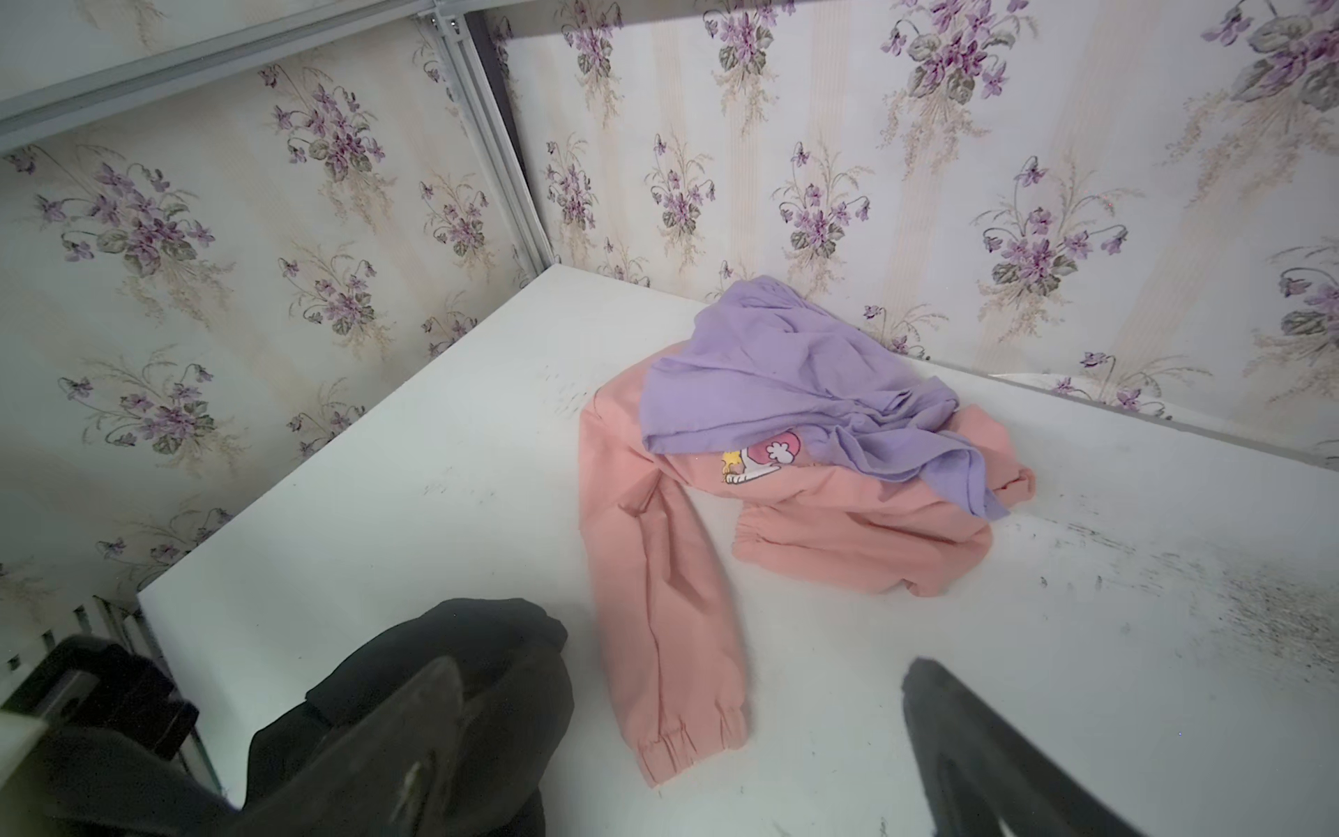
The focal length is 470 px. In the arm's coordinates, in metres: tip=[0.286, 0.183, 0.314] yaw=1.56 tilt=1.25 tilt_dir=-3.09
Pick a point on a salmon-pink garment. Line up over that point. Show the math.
Salmon-pink garment: at (830, 524)
Where the gripper would land: below the image
Error right in the image ≈ 0.088 m
Error up in the image ≈ 0.183 m
Image right, in the arm's axes = (cos(yaw), sin(yaw)) = (cos(1.56), sin(1.56)) = (0.011, 1.000)
Image up, in the arm's axes = (-sin(yaw), cos(yaw)) = (-1.000, 0.011)
Move = error right · image right + error up · image up = 0.088 · (0.011, 1.000) + 0.183 · (-1.000, 0.011) = (-0.182, 0.090) m
Target = tip + move = (0.286, 0.183) + (-0.182, 0.090) = (0.104, 0.273) m
Length of the move = √((-0.182)² + 0.090²) = 0.203 m
Lined up already (within 0.02 m)? 0.203 ≥ 0.02, so no
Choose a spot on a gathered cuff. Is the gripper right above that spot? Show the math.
Gathered cuff: at (699, 739)
Where the gripper would land: below the image
Error right in the image ≈ -0.032 m
Error up in the image ≈ 0.050 m
Image right, in the arm's axes = (cos(yaw), sin(yaw)) = (cos(1.56), sin(1.56)) = (0.011, 1.000)
Image up, in the arm's axes = (-sin(yaw), cos(yaw)) = (-1.000, 0.011)
Move = error right · image right + error up · image up = -0.032 · (0.011, 1.000) + 0.050 · (-1.000, 0.011) = (-0.050, -0.031) m
Target = tip + move = (0.286, 0.183) + (-0.050, -0.031) = (0.236, 0.152) m
Length of the move = √((-0.050)² + (-0.031)²) = 0.059 m
Lined up (within 0.02 m)? 0.059 ≥ 0.02, so no
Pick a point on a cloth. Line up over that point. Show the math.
Cloth: at (518, 626)
Where the gripper would land: below the image
Error right in the image ≈ -0.170 m
Error up in the image ≈ 0.122 m
Image right, in the arm's axes = (cos(yaw), sin(yaw)) = (cos(1.56), sin(1.56)) = (0.011, 1.000)
Image up, in the arm's axes = (-sin(yaw), cos(yaw)) = (-1.000, 0.011)
Move = error right · image right + error up · image up = -0.170 · (0.011, 1.000) + 0.122 · (-1.000, 0.011) = (-0.124, -0.169) m
Target = tip + move = (0.286, 0.183) + (-0.124, -0.169) = (0.162, 0.014) m
Length of the move = √((-0.124)² + (-0.169)²) = 0.210 m
Lined up already (within 0.02 m)? 0.210 ≥ 0.02, so no
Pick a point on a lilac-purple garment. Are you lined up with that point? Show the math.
Lilac-purple garment: at (774, 367)
Where the gripper would land: below the image
Error right in the image ≈ 0.065 m
Error up in the image ≈ 0.328 m
Image right, in the arm's axes = (cos(yaw), sin(yaw)) = (cos(1.56), sin(1.56)) = (0.011, 1.000)
Image up, in the arm's axes = (-sin(yaw), cos(yaw)) = (-1.000, 0.011)
Move = error right · image right + error up · image up = 0.065 · (0.011, 1.000) + 0.328 · (-1.000, 0.011) = (-0.327, 0.069) m
Target = tip + move = (0.286, 0.183) + (-0.327, 0.069) = (-0.041, 0.252) m
Length of the move = √((-0.327)² + 0.069²) = 0.334 m
Lined up (within 0.02 m)? 0.334 ≥ 0.02, so no
